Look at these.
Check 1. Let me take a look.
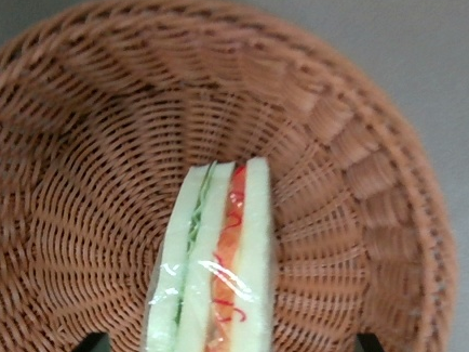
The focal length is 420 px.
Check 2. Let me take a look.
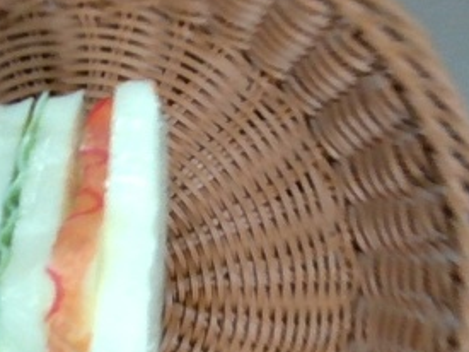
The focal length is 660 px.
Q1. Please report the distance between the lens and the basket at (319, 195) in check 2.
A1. 260 millimeters

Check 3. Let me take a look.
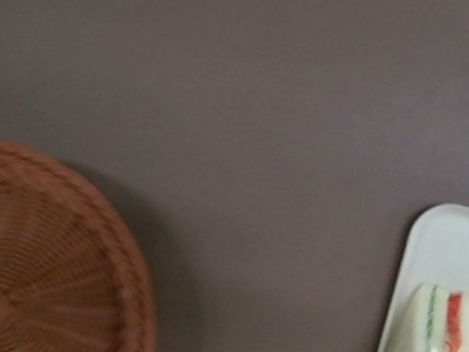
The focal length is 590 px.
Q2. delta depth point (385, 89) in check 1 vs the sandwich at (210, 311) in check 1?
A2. 68 millimeters

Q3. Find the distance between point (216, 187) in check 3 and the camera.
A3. 524 millimeters

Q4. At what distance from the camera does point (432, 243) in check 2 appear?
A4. 234 millimeters

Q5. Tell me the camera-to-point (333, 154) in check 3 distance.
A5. 512 millimeters

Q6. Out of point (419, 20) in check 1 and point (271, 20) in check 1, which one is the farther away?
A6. point (419, 20) in check 1

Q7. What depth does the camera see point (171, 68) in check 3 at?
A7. 525 millimeters

